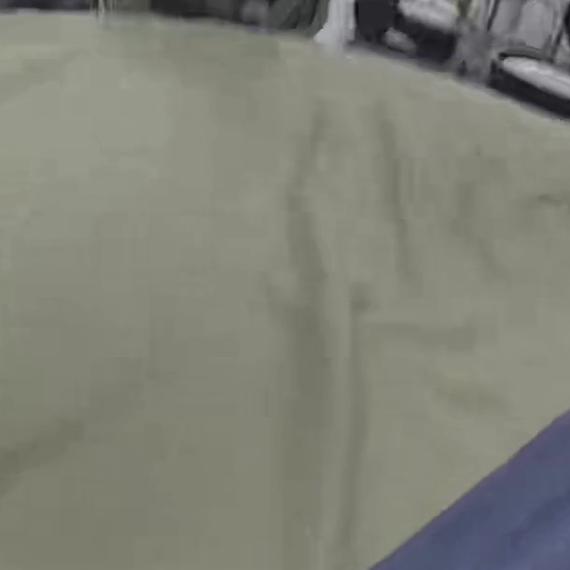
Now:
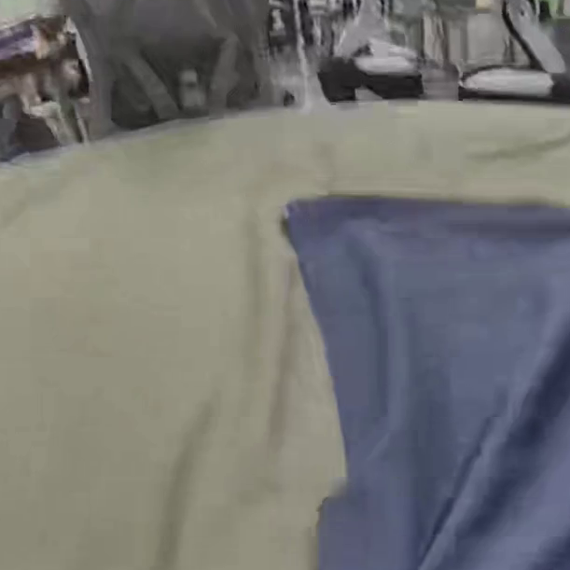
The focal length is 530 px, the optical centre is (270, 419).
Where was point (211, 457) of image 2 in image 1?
out of view
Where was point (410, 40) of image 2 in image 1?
out of view
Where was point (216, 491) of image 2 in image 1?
out of view
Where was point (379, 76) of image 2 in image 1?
[416, 25]
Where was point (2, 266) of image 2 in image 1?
out of view
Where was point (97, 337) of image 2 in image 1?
[83, 342]
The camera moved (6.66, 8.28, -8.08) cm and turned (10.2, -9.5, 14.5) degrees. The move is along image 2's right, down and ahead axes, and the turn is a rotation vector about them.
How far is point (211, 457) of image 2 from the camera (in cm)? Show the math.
Match in image 1: out of view, so can't triangulate
Depth ≈ 25.1 cm
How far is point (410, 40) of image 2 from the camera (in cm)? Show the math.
Match in image 1: out of view, so can't triangulate
Depth ≈ 292.2 cm
